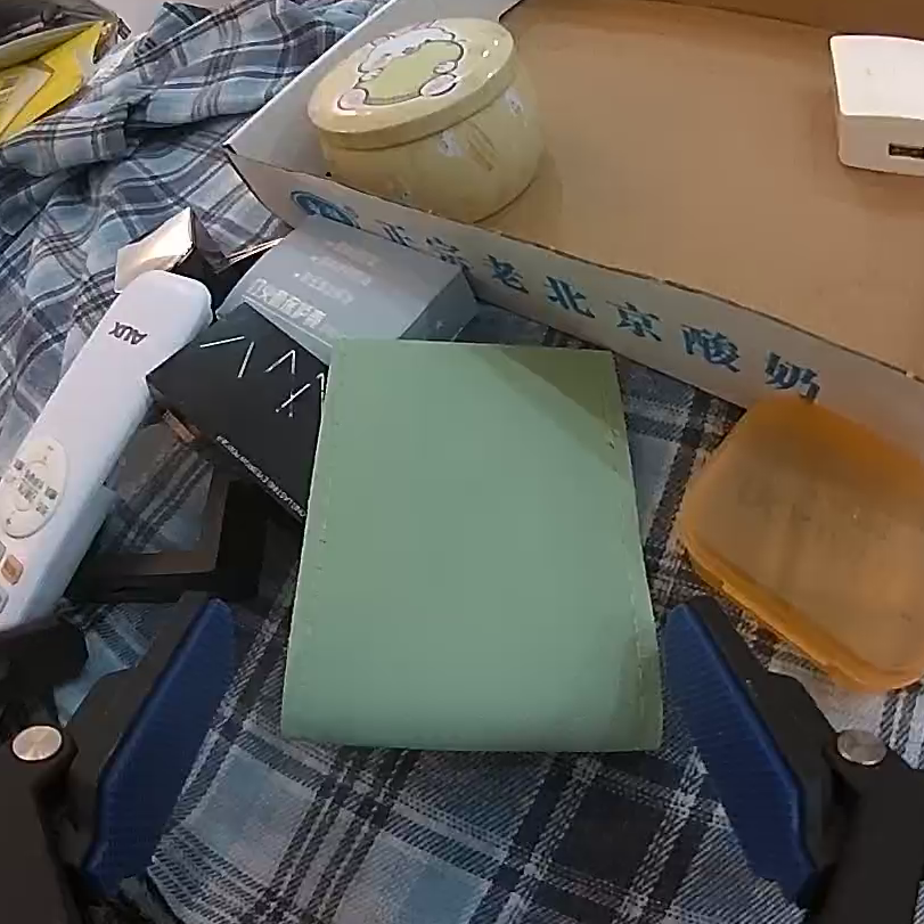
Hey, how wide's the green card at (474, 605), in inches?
I'd put it at 3 inches.
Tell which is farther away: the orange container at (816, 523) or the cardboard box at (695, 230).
It's the cardboard box.
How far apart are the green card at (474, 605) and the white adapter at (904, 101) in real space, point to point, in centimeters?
Close to 19 centimeters.
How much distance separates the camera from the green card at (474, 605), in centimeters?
Roughly 13 centimeters.
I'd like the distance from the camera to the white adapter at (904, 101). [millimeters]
It's about 159 millimeters away.
